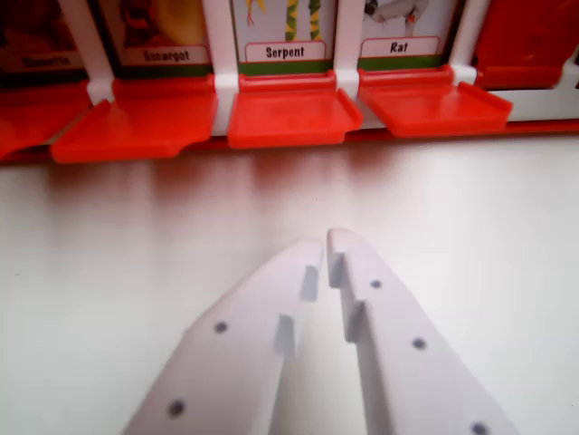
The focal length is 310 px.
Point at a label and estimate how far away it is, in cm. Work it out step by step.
Location: (308, 50)
Edges: (245, 52), (325, 50)
Size in the image = √((325 − 245)² + (52 − 50)²) = 80 px
Real size ≈ 2.1 cm
Distance = focal length × real size / size in the image = 310 × 2.1 / 80 = 8.1 cm
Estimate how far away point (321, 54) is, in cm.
8.5
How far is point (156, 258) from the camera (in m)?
0.10
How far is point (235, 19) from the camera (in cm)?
7.7
